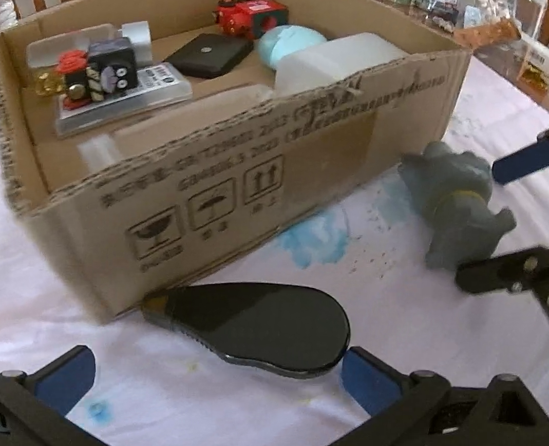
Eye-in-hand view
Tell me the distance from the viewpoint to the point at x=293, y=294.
~15.5 cm
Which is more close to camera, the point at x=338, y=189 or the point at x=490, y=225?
The point at x=490, y=225
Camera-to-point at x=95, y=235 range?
~11.2 cm
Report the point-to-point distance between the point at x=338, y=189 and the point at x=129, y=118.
~13.0 cm
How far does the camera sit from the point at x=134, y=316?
~15.5 cm
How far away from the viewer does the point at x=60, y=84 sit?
~23.3 cm
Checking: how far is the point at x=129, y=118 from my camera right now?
~21.6 cm
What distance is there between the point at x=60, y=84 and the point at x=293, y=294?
~22.1 cm
